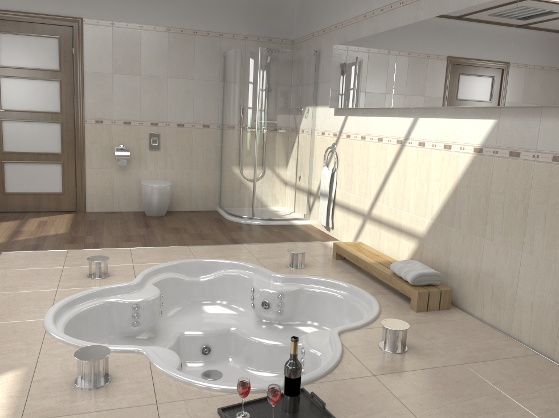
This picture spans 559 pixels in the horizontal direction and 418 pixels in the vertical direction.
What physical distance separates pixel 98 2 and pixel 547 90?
4.71 meters

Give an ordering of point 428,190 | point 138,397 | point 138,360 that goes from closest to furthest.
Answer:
point 138,397, point 138,360, point 428,190

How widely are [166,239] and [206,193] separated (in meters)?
1.58

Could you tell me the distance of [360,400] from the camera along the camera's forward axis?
7.09 ft

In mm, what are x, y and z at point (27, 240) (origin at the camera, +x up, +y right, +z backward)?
(-278, -2235, -4469)

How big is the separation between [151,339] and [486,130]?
8.47 feet

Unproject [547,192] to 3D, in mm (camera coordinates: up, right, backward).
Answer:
(87, 1409, -2656)

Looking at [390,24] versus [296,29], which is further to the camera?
[296,29]

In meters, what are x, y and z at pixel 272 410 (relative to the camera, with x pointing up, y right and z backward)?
(-0.77, -0.03, -1.94)

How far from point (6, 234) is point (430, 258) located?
12.2 feet

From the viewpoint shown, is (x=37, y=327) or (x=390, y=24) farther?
(x=390, y=24)

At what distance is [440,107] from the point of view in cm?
351

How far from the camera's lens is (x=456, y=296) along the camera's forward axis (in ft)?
11.0

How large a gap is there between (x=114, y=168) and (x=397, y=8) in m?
3.56

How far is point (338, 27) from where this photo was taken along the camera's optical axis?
16.5 ft

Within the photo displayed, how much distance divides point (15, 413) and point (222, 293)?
2.19m

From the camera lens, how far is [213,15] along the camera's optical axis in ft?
19.3

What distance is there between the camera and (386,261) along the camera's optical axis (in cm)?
385

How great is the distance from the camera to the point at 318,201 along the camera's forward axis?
5549 millimetres

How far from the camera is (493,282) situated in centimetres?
303

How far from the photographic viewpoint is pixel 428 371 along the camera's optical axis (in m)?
2.44

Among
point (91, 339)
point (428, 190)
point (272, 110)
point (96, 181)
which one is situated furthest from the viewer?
point (96, 181)

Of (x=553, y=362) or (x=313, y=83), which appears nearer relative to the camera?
(x=553, y=362)
